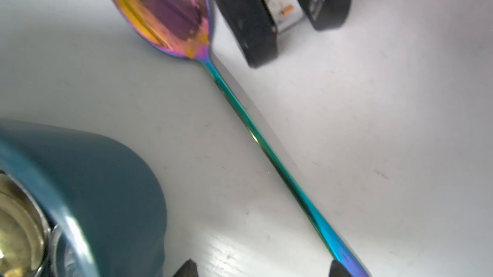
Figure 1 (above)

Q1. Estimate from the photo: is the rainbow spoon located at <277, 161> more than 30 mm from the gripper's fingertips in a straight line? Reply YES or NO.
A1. YES.

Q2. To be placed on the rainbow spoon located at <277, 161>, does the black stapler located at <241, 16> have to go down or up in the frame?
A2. Down.

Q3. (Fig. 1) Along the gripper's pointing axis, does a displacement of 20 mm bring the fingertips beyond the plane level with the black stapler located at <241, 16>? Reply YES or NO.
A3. NO.

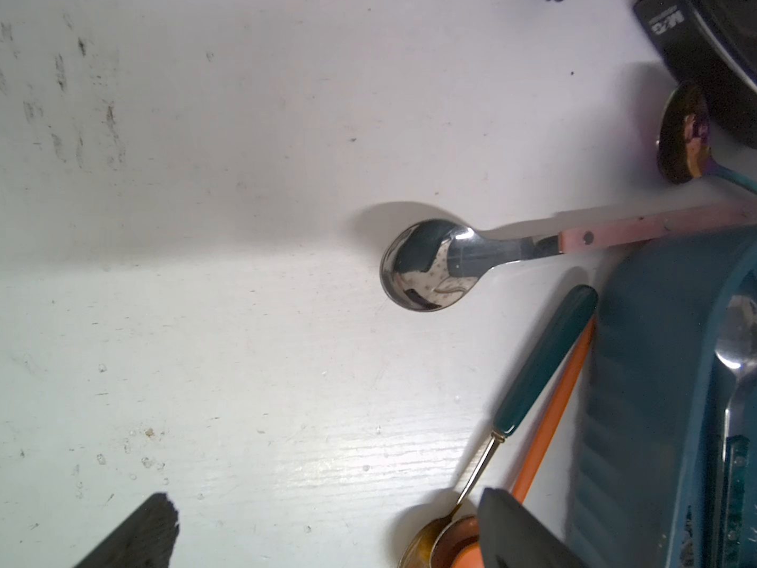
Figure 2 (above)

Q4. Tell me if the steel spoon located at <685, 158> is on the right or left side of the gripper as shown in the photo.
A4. Right.

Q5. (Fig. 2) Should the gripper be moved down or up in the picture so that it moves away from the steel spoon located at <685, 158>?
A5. Down.

